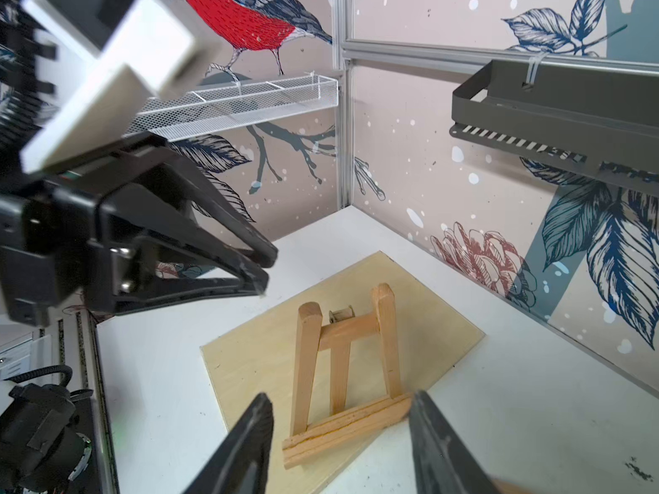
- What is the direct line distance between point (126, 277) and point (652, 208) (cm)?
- ~64.4 centimetres.
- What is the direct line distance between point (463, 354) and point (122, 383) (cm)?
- ~60.8 centimetres.
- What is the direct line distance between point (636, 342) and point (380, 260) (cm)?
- ~49.1 centimetres.
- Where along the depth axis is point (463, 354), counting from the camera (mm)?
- ~511 millimetres.
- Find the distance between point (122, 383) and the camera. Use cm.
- ~51.1 centimetres.
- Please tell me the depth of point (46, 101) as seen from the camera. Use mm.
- ~130 millimetres.
